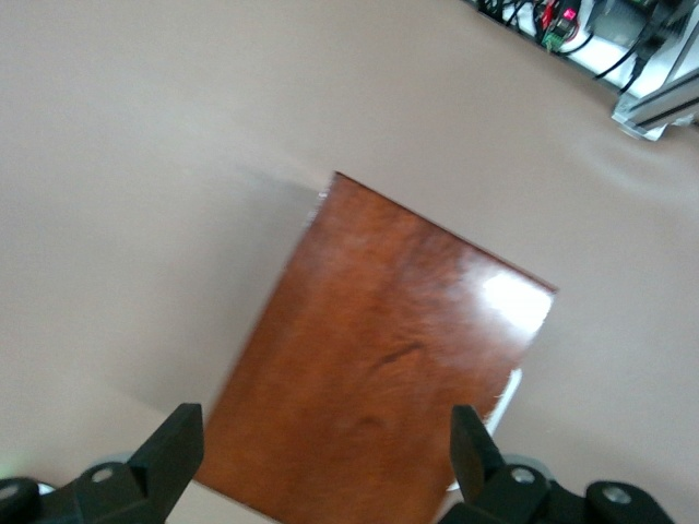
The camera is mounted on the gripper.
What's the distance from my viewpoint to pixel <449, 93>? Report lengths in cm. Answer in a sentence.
In this image, the depth of pixel <449, 93> is roughly 63.2 cm.
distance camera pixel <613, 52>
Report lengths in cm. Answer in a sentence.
Pixel <613, 52> is at a depth of 64.2 cm.
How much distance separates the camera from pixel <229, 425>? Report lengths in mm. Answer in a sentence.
Along the camera's viewing axis, pixel <229, 425> is 422 mm out.
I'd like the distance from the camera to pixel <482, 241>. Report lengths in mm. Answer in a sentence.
The z-distance from the camera to pixel <482, 241> is 638 mm.
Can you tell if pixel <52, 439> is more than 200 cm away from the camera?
no
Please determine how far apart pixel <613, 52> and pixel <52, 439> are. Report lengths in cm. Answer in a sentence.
The straight-line distance between pixel <613, 52> and pixel <52, 439> is 102.8 cm.
